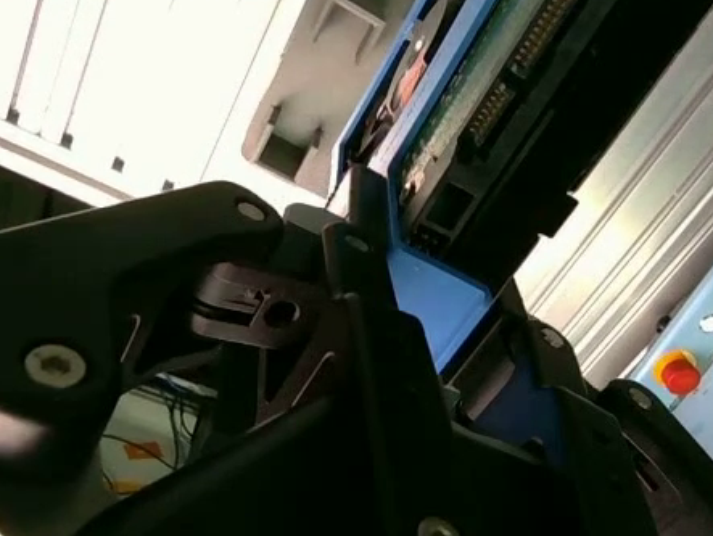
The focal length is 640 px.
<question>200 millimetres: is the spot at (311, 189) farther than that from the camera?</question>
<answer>Yes</answer>
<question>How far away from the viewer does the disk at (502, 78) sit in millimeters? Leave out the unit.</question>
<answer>119</answer>
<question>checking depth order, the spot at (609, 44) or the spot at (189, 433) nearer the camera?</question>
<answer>spot at (609, 44)</answer>
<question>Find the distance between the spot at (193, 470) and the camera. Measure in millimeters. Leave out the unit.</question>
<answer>69</answer>
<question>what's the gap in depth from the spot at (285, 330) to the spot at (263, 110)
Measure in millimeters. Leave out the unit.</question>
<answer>351</answer>
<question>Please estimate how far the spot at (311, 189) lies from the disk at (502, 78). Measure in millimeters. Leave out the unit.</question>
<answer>374</answer>
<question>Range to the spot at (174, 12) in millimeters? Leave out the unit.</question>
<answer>434</answer>
